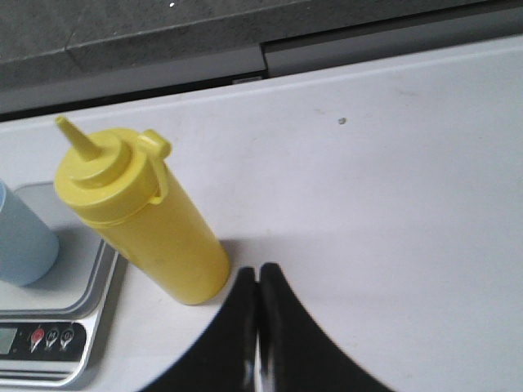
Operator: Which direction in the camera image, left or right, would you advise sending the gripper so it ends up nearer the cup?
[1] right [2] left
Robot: 2
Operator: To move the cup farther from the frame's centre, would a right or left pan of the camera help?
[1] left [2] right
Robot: 2
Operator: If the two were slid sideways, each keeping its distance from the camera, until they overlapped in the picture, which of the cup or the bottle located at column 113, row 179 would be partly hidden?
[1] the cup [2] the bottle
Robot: 1
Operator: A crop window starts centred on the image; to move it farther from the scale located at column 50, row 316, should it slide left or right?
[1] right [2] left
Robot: 1
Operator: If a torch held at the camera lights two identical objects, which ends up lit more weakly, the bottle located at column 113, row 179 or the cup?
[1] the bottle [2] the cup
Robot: 2
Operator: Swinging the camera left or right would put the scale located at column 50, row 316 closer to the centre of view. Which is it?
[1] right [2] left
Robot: 2
